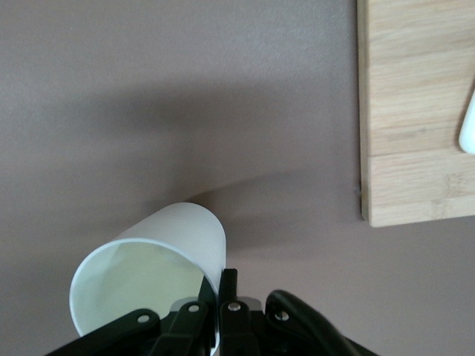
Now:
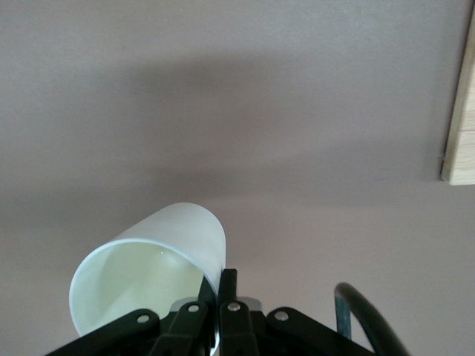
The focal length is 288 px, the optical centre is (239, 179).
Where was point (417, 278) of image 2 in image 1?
hidden
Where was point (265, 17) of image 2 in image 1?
[86, 19]
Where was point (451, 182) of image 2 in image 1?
[372, 224]
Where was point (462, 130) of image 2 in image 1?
[372, 154]
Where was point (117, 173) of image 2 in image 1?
out of view
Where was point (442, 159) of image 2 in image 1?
[359, 193]
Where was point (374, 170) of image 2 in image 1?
[273, 213]
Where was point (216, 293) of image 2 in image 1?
on the gripper
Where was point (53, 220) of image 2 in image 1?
out of view
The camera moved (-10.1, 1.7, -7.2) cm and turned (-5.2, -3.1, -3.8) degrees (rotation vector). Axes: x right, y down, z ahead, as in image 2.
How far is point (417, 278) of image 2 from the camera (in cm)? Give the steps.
Match in image 1: hidden, so can't triangulate
Depth ≈ 34.3 cm
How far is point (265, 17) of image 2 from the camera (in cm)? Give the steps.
Match in image 1: (86, 19)
Lens distortion: small
With the camera's turn undone = (86, 19) rotated by (5.2, 3.1, 3.8) degrees = (109, -22)
Shift in x = 109 − 265 = -156 px
Pixels from centre = 109 − 239 = -130 px
Depth = (focal length × move right − pixels from centre × move ahead) ÷ shift = (288 × (-10.1) − (-130) × (-7.2)) ÷ (-156) = (-2908.8 − 936) ÷ (-156) = -3844.8 ÷ (-156) = 24.6 cm
